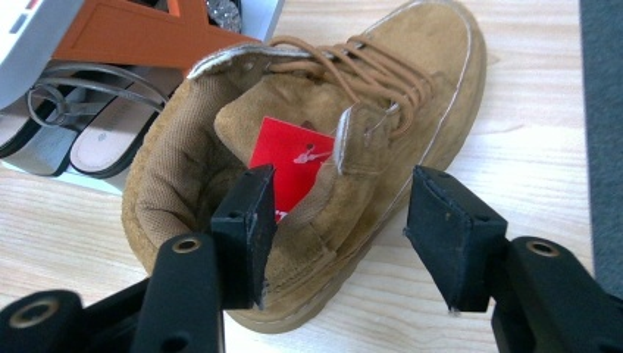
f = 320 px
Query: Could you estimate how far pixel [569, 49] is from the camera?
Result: The camera is 26.5 cm from pixel [569, 49].
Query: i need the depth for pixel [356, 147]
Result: It's about 14.8 cm away.
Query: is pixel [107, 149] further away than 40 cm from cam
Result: No
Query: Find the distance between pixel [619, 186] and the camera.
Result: 72.7 cm.
